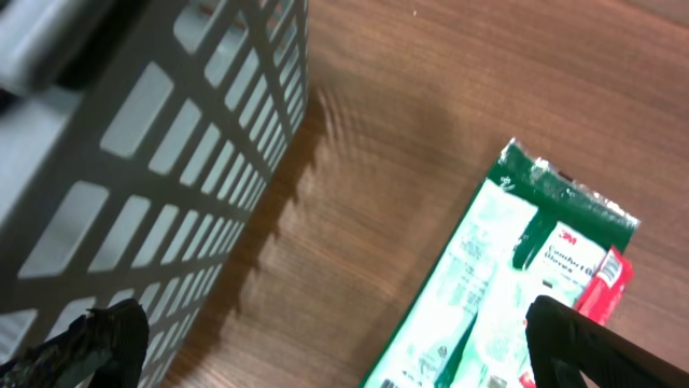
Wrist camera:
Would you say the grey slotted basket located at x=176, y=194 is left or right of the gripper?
Left
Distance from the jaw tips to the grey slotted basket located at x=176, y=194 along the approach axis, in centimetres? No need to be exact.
8 cm
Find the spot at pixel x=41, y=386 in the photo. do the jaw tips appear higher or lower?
Higher
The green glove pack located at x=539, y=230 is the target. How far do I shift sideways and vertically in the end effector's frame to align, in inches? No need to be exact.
7 in to the right; 4 in down
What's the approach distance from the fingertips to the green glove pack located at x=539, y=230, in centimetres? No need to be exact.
20 cm
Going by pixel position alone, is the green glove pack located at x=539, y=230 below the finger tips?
No
